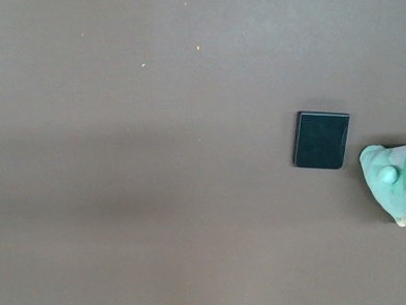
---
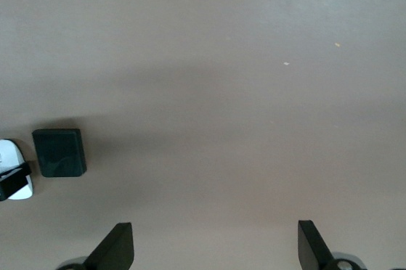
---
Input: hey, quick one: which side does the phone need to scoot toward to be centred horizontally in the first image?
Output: left
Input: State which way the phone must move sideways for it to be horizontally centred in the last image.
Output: right
